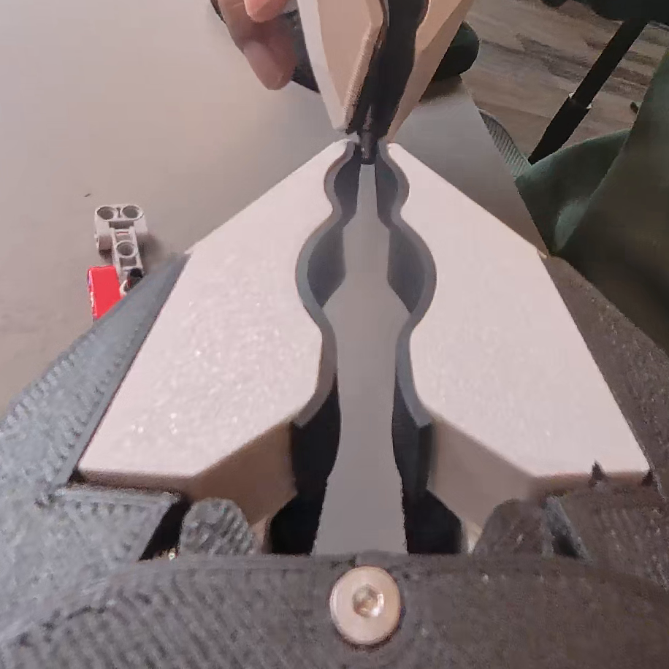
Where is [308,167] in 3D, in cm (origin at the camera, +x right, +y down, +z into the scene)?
(-0.5, -3.5, 11.5)

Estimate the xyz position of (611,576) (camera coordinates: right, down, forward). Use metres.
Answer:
(0.025, 0.020, 0.057)

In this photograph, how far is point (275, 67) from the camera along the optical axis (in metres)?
0.167

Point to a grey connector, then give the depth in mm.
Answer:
(119, 230), 206 mm

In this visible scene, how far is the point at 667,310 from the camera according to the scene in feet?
0.813

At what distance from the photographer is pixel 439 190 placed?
0.355ft

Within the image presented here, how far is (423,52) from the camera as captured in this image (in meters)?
0.136

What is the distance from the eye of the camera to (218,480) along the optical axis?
7.0 centimetres

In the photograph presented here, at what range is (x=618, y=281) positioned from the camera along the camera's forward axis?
0.267 meters

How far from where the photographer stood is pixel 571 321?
84 millimetres

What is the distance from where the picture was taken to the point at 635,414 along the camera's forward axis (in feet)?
0.239

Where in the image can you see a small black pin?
(366,142)
